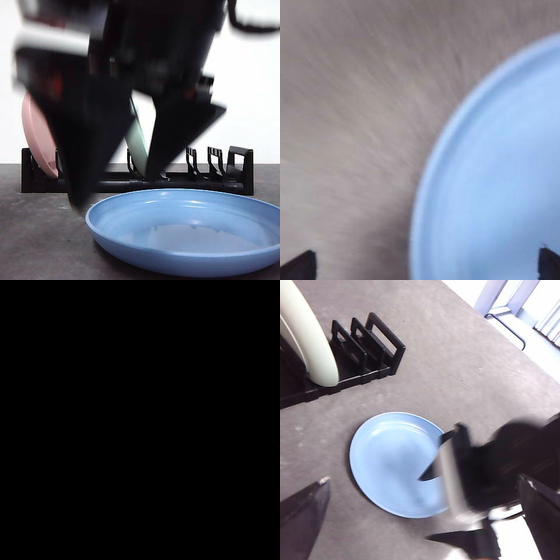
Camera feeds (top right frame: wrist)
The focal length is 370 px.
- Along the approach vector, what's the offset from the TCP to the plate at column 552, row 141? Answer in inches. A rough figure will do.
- 3 inches
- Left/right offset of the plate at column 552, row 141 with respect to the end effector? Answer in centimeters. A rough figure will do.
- right: 6 centimeters
